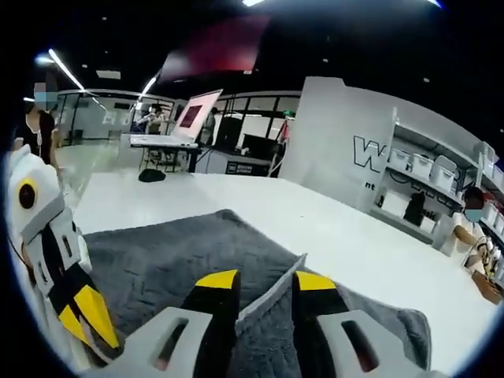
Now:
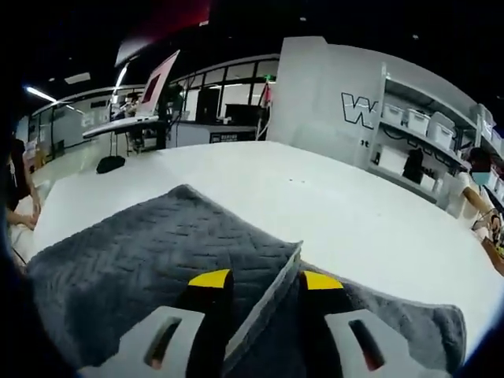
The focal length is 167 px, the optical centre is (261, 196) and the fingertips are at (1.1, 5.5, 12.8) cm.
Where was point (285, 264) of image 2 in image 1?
[290, 268]
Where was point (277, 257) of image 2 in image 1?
[284, 266]
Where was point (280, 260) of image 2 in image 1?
[286, 267]
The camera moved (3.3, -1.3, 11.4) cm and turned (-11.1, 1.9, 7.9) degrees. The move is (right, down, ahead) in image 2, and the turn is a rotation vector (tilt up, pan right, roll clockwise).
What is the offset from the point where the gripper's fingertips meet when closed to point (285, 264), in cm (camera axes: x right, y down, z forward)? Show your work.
Same point in image 1: (290, 268)
Lens distortion: small
Corrected for the turn = (290, 268) rotated by (11.1, -1.9, -7.9) degrees = (290, 228)
Shift in y = 228 - 264 = -36 px
Pixels from centre = 228 - 196 = 32 px
Depth = (focal length × move down - pixels from centre × move ahead) / shift = (167 × (-1.3) - 32 × 11.4) / (-36) = (-217.1 - 364.8) / (-36) = -581.9 / (-36) = 16.2 cm
Right of the camera ≈ 2.5 cm
Down from the camera ≈ 7.0 cm
Offset = (right, down, depth) - fingertips = (2.5, 7.0, 16.2) - (1.1, 5.5, 12.8) = (1.4, 1.5, 3.4) cm
Is that point where the fingertips would close? no
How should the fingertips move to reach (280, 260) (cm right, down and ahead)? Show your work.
Same point in image 1: (286, 267)
Lens distortion: too large to triangulate
Estimated depth ≈ 15.7 cm
Right of the camera ≈ 1.9 cm
Down from the camera ≈ 6.4 cm
Offset = (right, down, depth) - fingertips = (1.9, 6.4, 15.7) - (1.1, 5.5, 12.8) = (0.8, 0.9, 2.9) cm
Is that point where the fingertips would close? no
